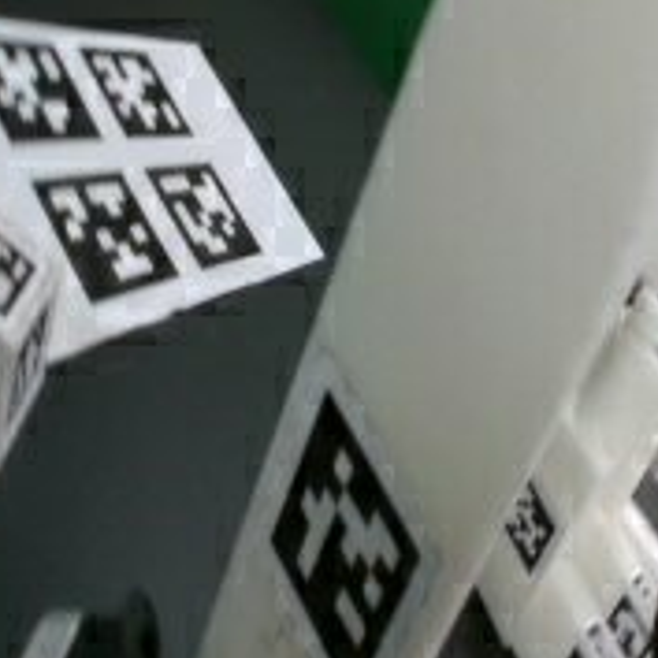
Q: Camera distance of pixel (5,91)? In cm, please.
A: around 28.8 cm
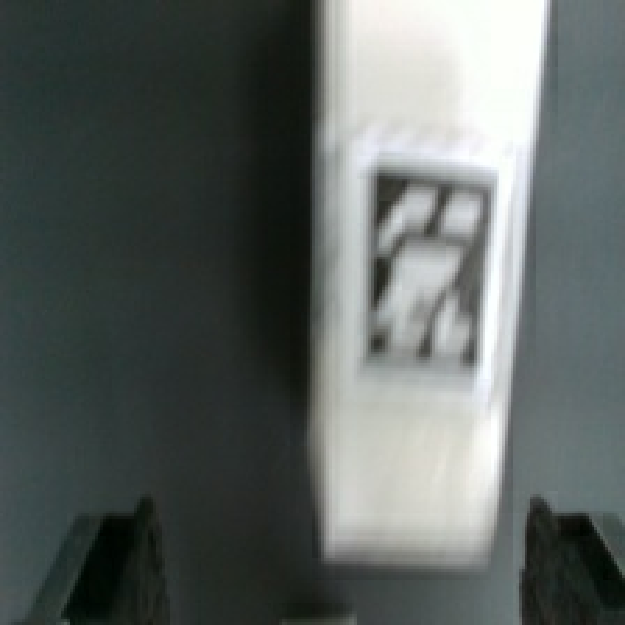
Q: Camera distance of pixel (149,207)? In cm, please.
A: around 9.8 cm
